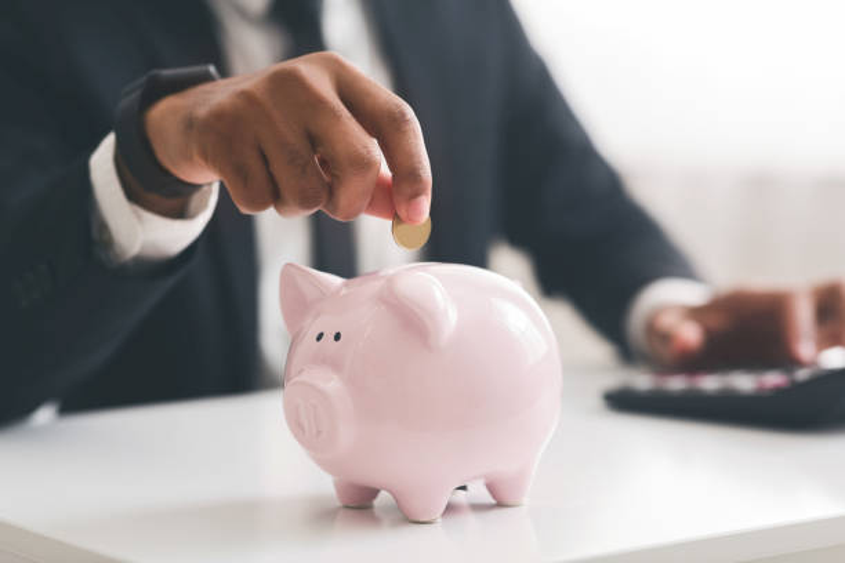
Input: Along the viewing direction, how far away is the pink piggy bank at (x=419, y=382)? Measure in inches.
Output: Roughly 28.0 inches.
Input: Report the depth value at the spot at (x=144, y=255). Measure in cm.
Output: Roughly 102.2 centimeters.
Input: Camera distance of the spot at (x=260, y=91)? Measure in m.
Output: Roughly 0.742 meters.
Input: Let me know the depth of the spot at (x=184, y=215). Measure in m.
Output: Roughly 0.980 meters.
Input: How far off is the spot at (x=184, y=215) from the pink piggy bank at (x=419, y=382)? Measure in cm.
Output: Roughly 33.2 centimeters.
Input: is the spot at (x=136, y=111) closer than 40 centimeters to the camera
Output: Nope.
